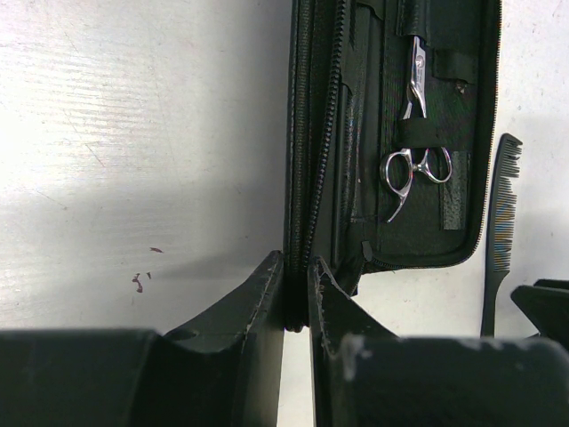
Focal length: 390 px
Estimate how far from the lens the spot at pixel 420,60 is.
22.4 centimeters
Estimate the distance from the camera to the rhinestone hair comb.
Not in frame
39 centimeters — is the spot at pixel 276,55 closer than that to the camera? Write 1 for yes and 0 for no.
1
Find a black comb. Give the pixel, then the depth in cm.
500,213, 30.3 centimeters
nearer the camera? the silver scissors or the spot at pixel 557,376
The spot at pixel 557,376
